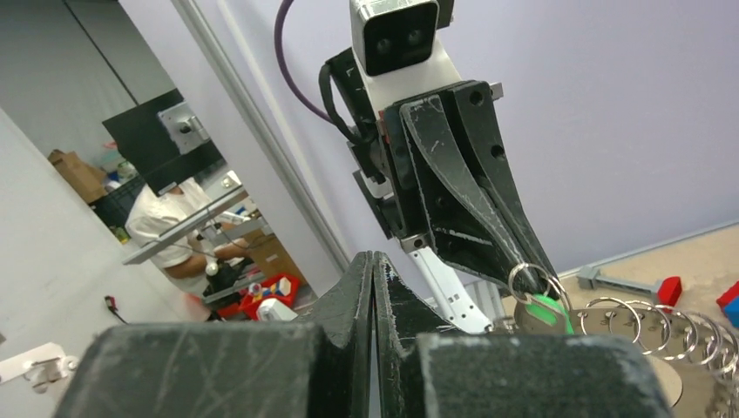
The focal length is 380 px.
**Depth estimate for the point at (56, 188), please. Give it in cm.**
246.7 centimeters or so.

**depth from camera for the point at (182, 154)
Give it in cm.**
Approximately 104.7 centimeters.

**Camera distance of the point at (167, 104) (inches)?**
The depth is 39.8 inches.

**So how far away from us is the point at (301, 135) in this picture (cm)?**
Around 80.6 centimeters.

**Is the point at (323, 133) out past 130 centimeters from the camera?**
no

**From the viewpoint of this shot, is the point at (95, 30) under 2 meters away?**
no

